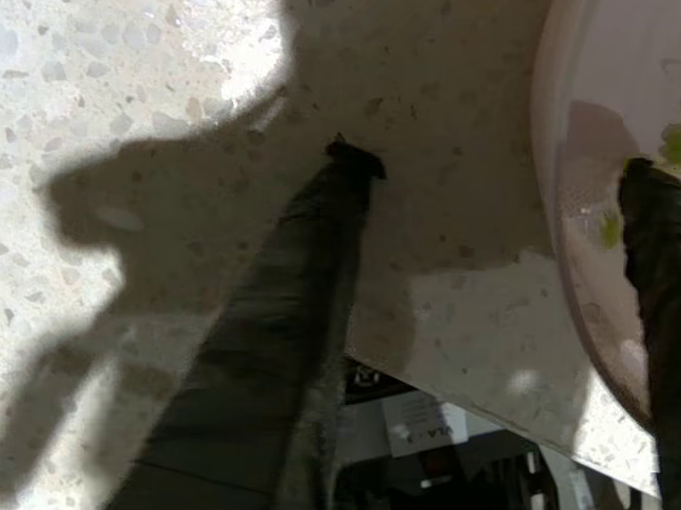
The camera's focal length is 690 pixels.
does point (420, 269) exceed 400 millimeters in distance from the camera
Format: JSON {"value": false}
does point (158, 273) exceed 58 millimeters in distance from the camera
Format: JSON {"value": true}
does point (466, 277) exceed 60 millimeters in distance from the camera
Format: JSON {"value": true}
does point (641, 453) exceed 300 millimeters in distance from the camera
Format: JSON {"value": false}
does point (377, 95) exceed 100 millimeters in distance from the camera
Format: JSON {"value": true}
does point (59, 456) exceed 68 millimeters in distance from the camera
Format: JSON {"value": true}
